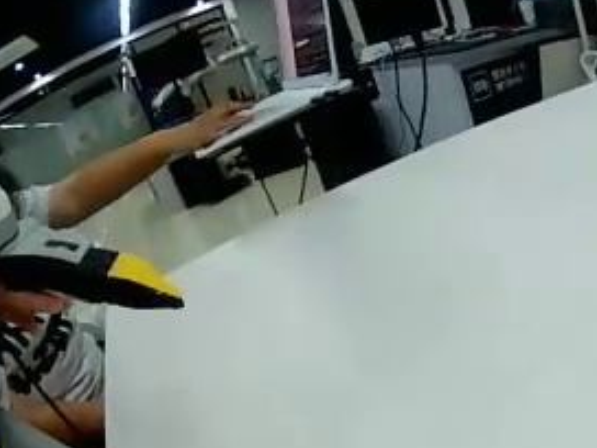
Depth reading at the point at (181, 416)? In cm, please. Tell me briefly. 29.8 cm from the camera.
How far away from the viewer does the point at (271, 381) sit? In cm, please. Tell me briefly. 30.0 cm.
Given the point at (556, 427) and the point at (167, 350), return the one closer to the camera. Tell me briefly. The point at (556, 427), it seems.
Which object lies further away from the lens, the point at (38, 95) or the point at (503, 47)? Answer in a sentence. The point at (38, 95) is deeper.
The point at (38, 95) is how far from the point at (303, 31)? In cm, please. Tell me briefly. roughly 556.0 cm
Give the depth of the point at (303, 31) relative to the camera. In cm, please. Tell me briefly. Estimated at 79.2 cm.
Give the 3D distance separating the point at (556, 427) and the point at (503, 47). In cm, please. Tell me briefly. Around 215.9 cm, point to point.
